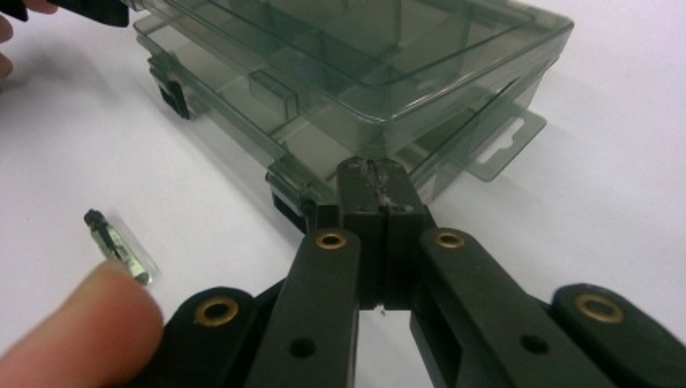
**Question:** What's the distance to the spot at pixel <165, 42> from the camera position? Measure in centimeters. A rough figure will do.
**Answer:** 21 cm.

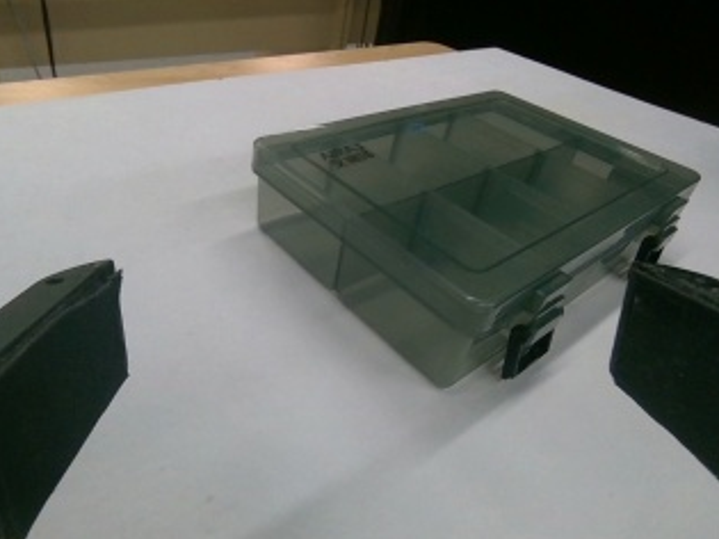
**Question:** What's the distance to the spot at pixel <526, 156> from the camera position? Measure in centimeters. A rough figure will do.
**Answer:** 28 cm.

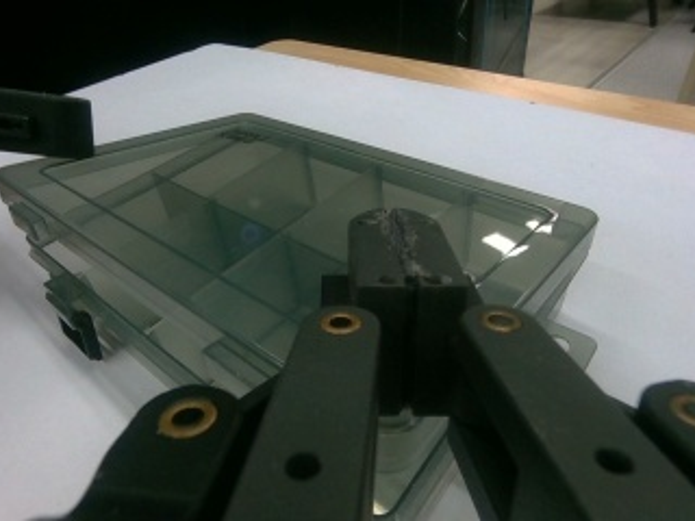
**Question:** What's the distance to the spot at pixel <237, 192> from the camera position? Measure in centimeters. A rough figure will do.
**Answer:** 22 cm.

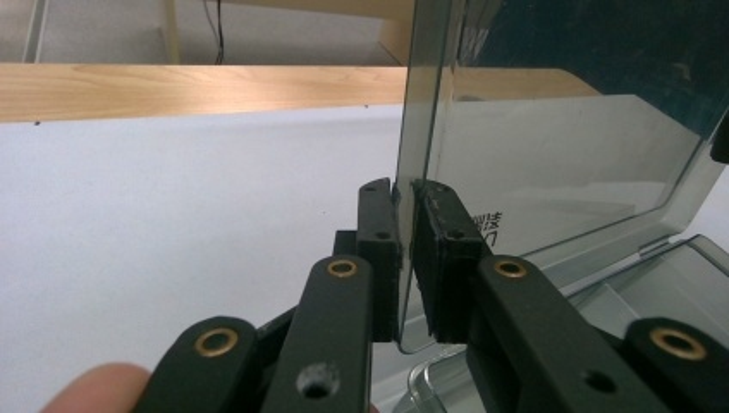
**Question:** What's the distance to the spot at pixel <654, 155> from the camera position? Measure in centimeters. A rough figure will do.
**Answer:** 19 cm.

